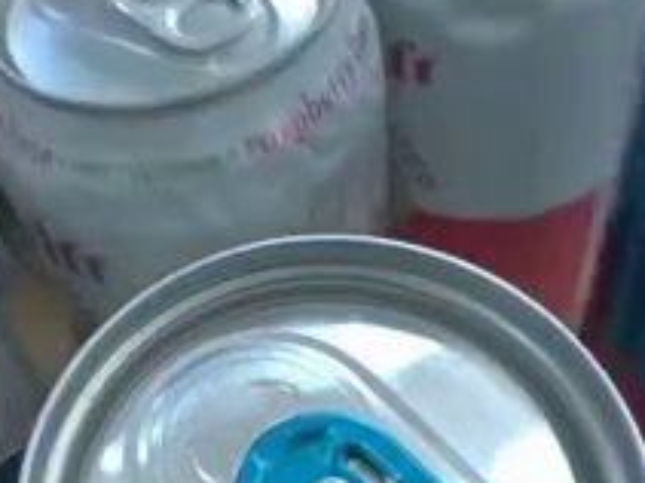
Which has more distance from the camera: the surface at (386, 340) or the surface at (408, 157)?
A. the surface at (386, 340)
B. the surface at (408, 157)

B

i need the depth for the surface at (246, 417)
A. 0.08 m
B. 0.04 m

A

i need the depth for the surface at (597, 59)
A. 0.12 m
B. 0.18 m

B

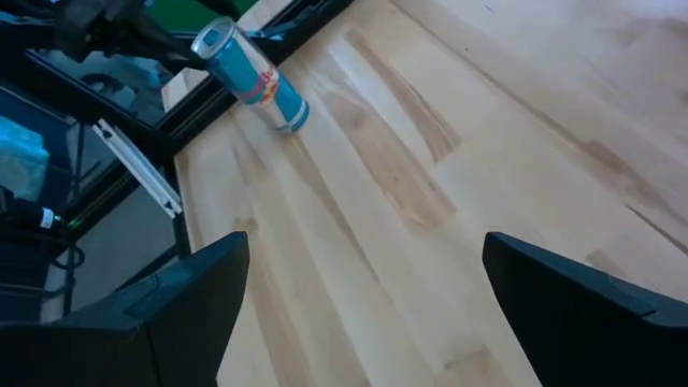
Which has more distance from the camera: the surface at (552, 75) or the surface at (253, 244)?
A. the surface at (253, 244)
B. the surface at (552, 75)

A

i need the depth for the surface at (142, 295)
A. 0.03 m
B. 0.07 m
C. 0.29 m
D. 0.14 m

B

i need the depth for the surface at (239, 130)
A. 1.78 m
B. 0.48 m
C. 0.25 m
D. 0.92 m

B

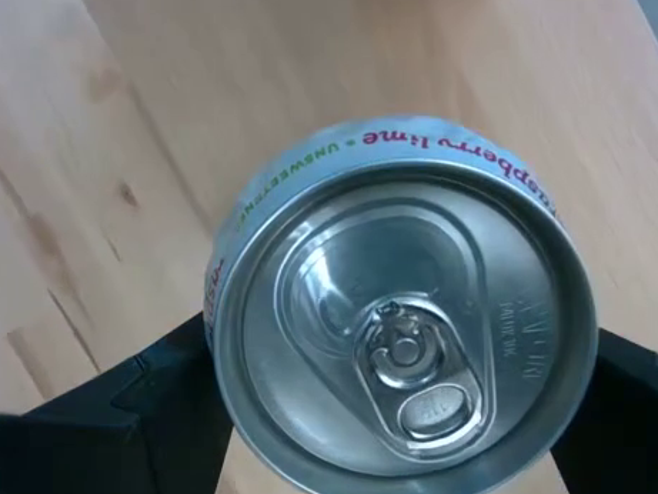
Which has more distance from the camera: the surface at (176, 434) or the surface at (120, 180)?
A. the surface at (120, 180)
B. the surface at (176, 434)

A

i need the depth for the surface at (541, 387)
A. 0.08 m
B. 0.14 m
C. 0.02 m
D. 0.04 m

A

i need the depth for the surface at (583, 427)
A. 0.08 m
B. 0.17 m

A

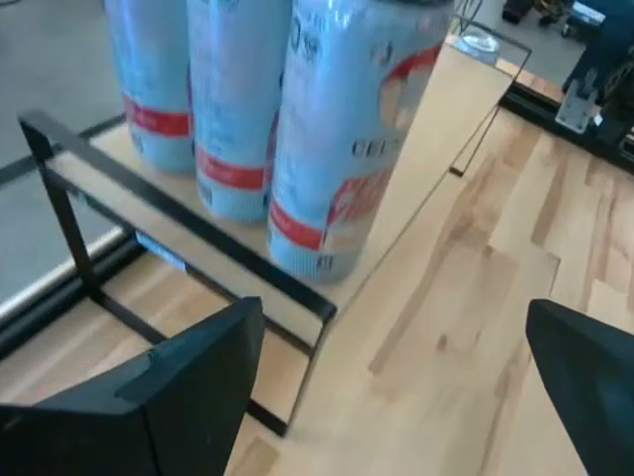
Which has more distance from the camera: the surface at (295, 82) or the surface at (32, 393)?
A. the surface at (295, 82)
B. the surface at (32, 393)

B

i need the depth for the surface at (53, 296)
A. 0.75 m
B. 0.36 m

B

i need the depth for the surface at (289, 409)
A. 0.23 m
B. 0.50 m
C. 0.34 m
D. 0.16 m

C

